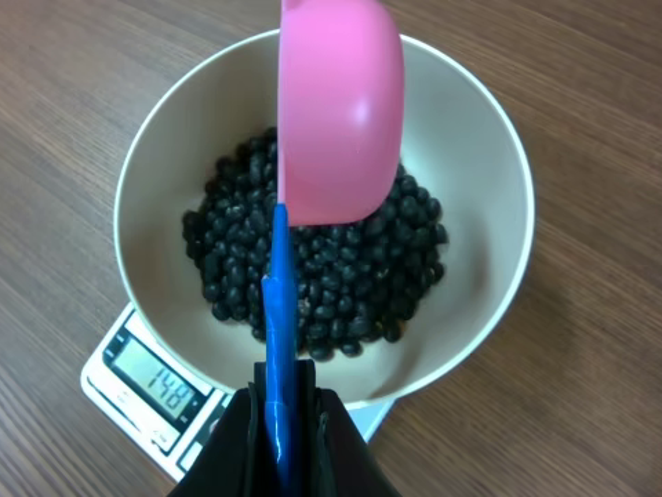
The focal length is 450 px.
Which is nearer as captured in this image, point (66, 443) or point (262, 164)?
point (262, 164)

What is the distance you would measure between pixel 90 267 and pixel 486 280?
243mm

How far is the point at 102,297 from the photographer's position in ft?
0.911

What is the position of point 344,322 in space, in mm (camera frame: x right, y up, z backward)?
(6, -36, -219)

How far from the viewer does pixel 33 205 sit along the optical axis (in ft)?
0.984

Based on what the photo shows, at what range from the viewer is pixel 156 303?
181mm

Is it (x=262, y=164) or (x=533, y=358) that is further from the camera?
(x=533, y=358)

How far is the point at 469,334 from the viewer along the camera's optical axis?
0.549 ft

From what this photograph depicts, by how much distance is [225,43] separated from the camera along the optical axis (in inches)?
13.09

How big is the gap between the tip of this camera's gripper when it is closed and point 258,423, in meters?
0.015

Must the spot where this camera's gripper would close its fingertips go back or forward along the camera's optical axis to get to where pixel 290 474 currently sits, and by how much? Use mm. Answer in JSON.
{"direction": "back", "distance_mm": 19}

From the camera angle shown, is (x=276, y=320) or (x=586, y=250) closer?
(x=276, y=320)

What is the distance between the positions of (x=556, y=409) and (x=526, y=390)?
1.7 centimetres

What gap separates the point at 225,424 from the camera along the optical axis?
0.242 feet

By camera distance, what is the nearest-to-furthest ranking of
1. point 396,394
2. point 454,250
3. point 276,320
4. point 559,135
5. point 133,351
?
point 276,320
point 396,394
point 454,250
point 133,351
point 559,135

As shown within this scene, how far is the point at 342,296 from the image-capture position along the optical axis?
0.219 m

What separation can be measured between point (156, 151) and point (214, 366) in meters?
0.102

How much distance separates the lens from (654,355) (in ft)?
0.836

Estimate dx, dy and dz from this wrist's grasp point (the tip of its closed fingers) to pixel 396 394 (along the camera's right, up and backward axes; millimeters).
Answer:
(31, -15, -62)

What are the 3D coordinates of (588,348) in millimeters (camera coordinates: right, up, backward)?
(140, -55, -257)

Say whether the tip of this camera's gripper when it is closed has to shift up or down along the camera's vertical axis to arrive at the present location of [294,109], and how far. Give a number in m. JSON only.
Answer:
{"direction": "up", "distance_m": 0.070}

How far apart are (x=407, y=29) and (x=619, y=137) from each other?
0.156 meters

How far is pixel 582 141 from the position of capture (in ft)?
0.963

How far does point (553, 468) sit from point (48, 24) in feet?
1.554

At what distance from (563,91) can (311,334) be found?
233 mm

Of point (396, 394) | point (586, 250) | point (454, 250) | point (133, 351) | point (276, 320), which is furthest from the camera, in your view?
point (586, 250)

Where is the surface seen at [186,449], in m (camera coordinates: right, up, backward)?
(-0.078, -0.108, -0.233)
